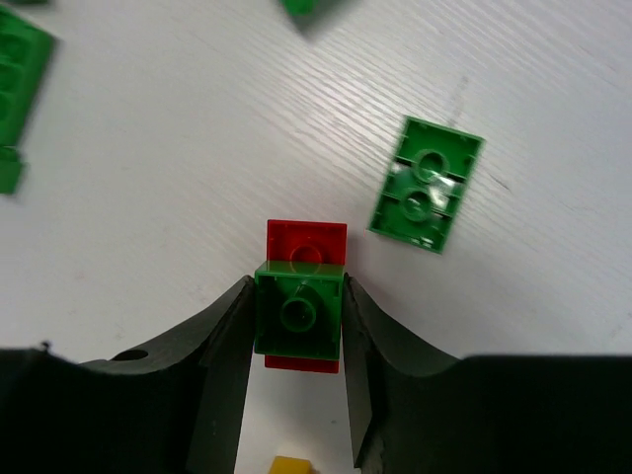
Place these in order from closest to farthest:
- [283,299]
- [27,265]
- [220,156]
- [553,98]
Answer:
[283,299]
[553,98]
[220,156]
[27,265]

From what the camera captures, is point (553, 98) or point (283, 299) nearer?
point (283, 299)

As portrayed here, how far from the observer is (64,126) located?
0.205 m

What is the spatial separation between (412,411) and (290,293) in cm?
9.0

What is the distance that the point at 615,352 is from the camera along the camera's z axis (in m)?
0.167

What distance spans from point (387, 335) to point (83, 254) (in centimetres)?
19.0

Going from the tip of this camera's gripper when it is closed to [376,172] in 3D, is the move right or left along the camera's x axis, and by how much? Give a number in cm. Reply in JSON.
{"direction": "right", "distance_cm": 3.4}

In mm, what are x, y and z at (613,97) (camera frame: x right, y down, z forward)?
(121, -59, 156)

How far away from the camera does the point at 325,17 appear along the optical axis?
0.569ft

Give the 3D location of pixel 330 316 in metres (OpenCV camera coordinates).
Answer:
(0.005, 0.026, 0.139)

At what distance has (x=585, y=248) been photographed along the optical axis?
165 millimetres

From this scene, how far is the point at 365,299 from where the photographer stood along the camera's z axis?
11.8 cm

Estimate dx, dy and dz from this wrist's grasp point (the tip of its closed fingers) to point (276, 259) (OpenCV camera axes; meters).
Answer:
(-0.010, -0.010, 0.007)

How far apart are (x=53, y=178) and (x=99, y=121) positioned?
0.138 feet

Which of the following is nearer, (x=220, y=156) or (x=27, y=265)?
(x=220, y=156)

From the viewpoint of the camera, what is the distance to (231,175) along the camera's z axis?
0.625ft

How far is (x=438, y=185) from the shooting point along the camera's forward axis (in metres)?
0.154

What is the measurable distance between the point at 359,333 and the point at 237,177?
122 millimetres

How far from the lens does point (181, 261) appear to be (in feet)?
0.660

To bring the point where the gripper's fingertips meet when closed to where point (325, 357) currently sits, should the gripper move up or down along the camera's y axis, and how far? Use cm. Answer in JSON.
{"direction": "down", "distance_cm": 2.4}

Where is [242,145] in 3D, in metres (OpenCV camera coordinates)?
(-0.036, -0.047, 0.188)

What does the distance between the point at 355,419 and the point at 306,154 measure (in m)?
0.121

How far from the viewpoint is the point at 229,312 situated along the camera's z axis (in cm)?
10.5

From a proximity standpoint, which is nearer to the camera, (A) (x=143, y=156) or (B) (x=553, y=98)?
(B) (x=553, y=98)

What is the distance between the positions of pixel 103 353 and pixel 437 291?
0.608 ft

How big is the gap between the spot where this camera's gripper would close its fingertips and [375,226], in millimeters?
43

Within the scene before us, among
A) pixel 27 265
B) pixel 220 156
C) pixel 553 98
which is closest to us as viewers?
pixel 553 98
